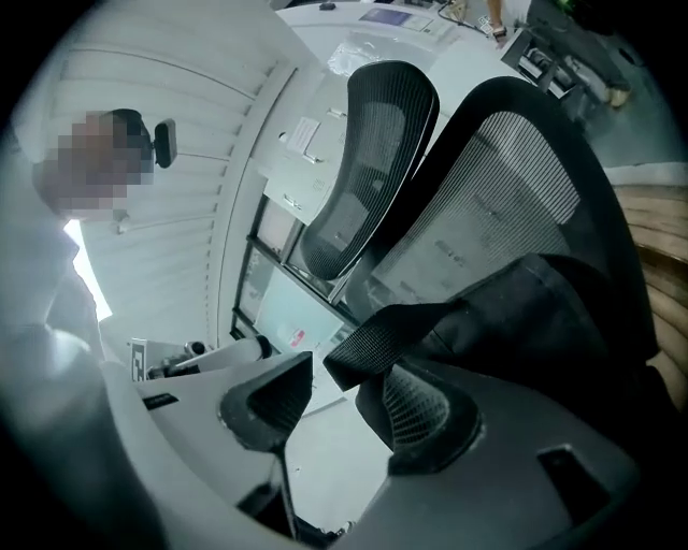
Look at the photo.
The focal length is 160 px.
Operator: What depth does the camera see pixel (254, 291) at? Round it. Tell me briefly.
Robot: Depth: 8ft.
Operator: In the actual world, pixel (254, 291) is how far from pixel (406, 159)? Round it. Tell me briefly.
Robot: Approximately 9ft.
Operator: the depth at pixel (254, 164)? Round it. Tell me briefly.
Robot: Depth: 5ft.
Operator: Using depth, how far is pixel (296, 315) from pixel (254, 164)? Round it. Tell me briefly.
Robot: Straight line: 6ft.
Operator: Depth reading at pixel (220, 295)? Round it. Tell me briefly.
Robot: Around 8ft.
